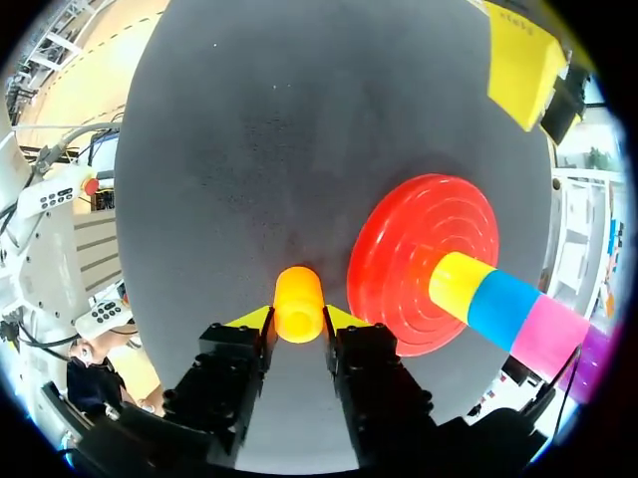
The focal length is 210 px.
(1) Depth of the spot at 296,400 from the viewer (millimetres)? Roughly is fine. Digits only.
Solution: 179
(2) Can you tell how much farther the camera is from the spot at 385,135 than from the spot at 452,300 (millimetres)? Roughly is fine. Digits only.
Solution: 25
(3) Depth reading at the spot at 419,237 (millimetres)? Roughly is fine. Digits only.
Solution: 131
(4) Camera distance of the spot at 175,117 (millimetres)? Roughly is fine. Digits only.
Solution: 126
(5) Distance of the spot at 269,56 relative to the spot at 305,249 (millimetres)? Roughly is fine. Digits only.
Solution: 159
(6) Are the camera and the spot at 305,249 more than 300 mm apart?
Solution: no
